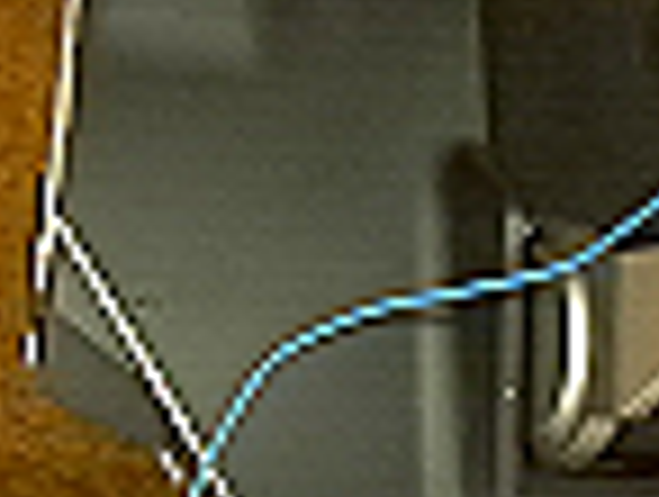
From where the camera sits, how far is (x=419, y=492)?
39.9 centimetres

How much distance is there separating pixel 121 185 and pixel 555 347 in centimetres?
22.6

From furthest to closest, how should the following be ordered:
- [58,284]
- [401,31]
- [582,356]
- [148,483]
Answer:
[148,483] → [401,31] → [58,284] → [582,356]

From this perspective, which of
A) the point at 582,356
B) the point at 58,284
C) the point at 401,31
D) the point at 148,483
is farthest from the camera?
the point at 148,483

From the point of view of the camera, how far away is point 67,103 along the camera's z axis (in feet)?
1.431

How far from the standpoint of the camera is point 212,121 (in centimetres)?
44.7

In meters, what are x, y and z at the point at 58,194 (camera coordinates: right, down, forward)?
(-0.126, -0.025, 0.422)

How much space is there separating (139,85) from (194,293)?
0.112 meters

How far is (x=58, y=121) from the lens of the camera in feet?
1.422

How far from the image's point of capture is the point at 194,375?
0.408m

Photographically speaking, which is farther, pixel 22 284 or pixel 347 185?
pixel 22 284

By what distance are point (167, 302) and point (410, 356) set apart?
12.1 centimetres

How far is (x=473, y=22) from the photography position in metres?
0.494

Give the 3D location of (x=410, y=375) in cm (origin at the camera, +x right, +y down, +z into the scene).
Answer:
(4.1, 6.4, 40.9)

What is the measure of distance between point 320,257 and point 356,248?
2.0 cm

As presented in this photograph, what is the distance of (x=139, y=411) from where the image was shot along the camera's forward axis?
46.8cm

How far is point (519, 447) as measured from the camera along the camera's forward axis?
15.61 inches

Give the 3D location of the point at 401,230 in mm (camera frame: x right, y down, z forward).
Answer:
(39, -10, 439)

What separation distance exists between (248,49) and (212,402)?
18.9 cm

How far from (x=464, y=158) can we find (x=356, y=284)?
0.319 ft

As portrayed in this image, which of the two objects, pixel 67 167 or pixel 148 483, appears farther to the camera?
pixel 148 483

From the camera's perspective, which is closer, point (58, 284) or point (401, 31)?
point (58, 284)

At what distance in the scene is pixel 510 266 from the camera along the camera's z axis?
1.316 feet
